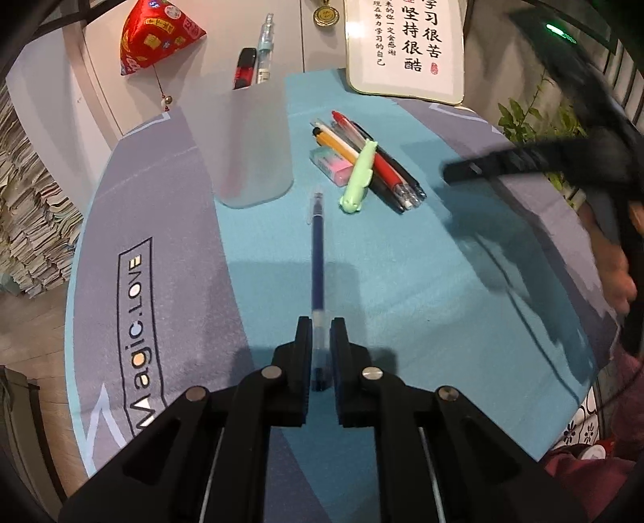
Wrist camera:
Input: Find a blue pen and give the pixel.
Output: (317,257)
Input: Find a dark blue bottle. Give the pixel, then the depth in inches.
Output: dark blue bottle not found
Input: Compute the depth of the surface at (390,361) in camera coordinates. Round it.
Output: roughly 5 inches
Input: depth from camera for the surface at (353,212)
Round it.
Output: roughly 7 inches
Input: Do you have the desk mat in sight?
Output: yes
